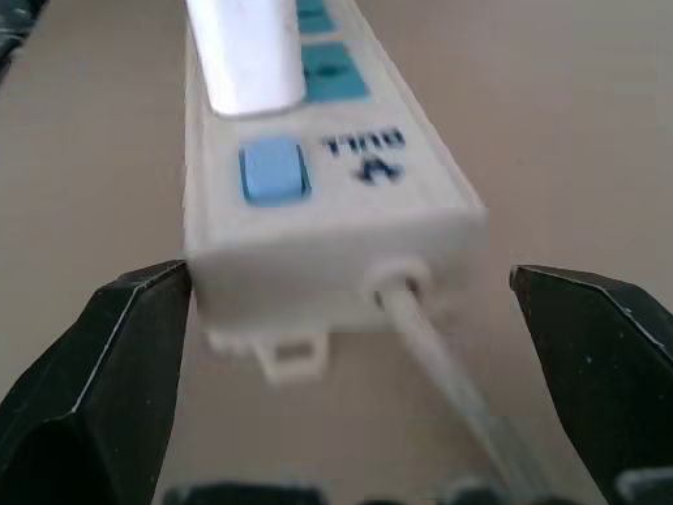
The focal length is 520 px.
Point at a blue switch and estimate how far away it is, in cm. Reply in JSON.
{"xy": [269, 171], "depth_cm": 10.2}
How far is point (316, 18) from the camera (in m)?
0.163
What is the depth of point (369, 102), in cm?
12.6
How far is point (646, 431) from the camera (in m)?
0.066
